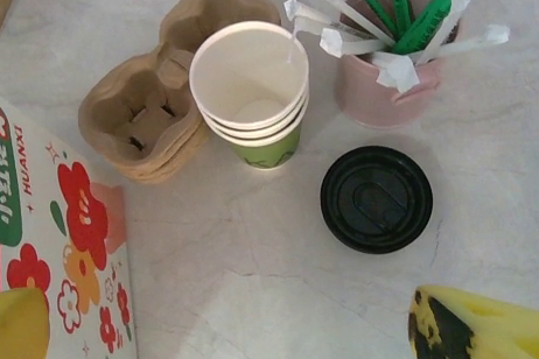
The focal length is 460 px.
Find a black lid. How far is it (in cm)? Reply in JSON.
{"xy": [377, 194], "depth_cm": 40.1}
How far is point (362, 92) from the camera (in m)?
0.396
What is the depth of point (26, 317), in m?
0.084
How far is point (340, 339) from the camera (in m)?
0.387
